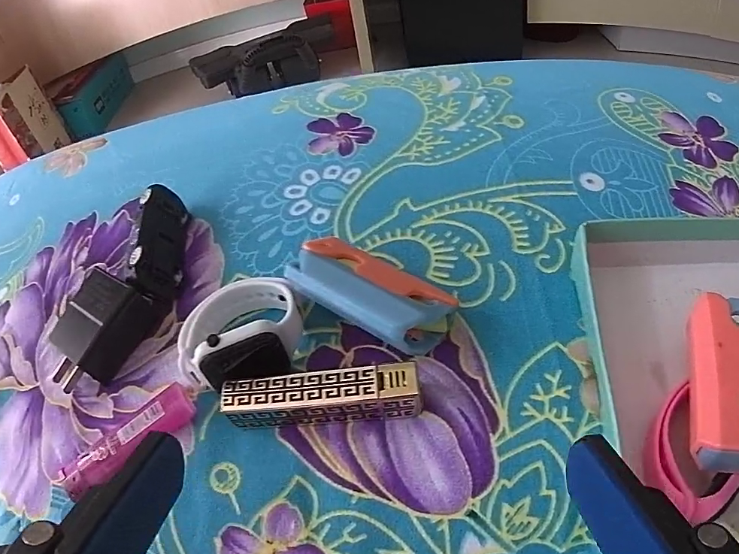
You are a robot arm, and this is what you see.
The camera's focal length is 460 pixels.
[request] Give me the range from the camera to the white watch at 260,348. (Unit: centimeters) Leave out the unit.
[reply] 18.6
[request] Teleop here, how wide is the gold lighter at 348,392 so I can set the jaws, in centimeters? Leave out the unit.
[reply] 2.2
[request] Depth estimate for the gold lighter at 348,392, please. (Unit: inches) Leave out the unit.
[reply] 6.9
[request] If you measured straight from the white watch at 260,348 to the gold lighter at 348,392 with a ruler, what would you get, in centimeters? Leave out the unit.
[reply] 4.2
